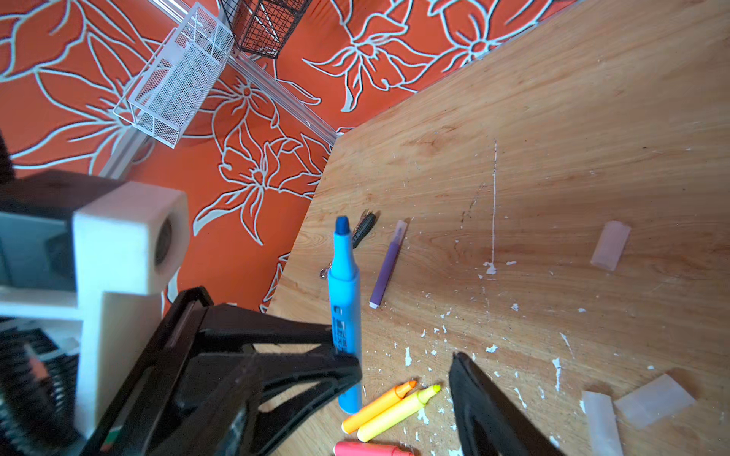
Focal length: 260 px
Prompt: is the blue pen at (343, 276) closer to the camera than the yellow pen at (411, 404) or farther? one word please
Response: closer

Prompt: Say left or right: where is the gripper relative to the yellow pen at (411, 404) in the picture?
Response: left

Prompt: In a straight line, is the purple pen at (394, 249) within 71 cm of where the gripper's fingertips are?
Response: yes

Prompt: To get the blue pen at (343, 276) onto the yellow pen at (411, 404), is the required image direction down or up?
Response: down

